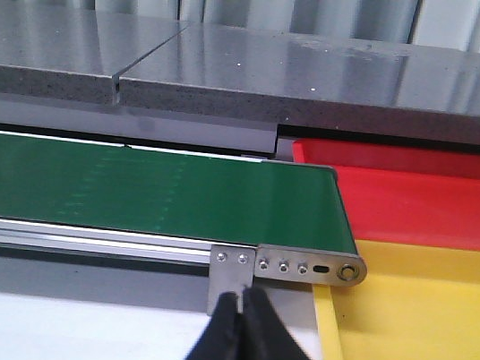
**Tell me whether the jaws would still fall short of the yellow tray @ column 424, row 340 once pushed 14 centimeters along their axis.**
Yes.

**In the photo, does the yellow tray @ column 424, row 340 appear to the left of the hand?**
No.

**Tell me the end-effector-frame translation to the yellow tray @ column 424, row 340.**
Right: 14.1 centimeters / down: 15.0 centimeters / forward: 19.0 centimeters.

